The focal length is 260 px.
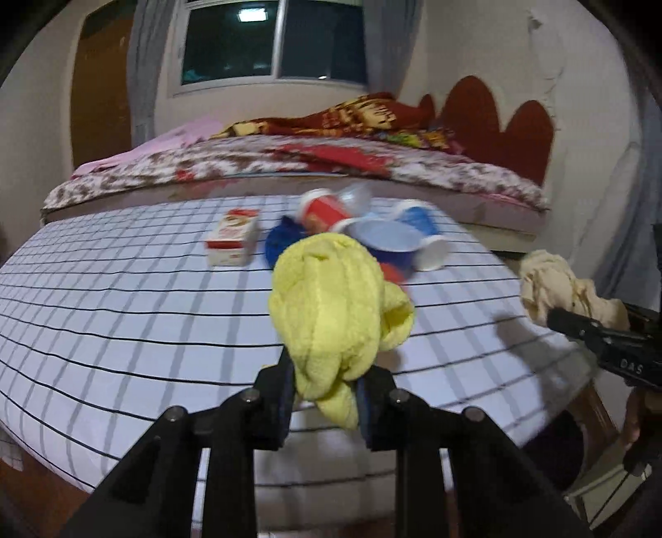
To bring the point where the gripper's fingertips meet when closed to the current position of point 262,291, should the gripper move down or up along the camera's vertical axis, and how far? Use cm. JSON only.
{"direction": "up", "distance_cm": 2.5}

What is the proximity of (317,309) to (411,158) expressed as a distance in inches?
28.55

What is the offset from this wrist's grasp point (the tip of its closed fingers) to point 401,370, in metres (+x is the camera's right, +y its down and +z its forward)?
(0.063, 0.036, 0.059)

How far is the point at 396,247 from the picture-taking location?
0.259m

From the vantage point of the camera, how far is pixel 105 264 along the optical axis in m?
0.277

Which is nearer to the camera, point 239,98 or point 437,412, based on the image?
point 437,412

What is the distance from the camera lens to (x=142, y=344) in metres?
0.185

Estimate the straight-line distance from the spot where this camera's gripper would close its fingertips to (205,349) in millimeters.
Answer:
121

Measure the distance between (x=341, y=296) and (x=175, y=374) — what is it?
0.537 feet

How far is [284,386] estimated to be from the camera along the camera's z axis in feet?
0.276

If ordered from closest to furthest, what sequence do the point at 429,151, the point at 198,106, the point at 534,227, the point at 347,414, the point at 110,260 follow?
the point at 347,414
the point at 110,260
the point at 534,227
the point at 429,151
the point at 198,106

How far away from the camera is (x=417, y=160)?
639mm

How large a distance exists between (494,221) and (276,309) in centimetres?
91.2

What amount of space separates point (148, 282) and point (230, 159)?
405 millimetres

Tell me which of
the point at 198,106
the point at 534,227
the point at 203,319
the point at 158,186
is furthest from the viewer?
the point at 198,106

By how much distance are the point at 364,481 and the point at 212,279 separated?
0.252m

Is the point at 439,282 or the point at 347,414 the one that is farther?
the point at 439,282

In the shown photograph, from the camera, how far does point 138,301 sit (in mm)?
229

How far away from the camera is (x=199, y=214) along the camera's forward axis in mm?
430

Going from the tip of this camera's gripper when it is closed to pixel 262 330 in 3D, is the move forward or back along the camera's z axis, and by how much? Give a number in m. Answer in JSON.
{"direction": "forward", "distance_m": 0.089}

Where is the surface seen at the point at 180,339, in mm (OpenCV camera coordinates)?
(-128, 52, 198)

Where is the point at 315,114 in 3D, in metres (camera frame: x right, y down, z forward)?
(-0.060, -1.201, 1.529)

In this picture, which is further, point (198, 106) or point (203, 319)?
point (198, 106)

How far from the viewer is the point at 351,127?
128.5 centimetres

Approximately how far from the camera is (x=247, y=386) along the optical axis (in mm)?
170

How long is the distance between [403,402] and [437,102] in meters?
2.043

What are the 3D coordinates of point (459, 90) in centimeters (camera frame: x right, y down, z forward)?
(86.8, -122.8, 109.6)
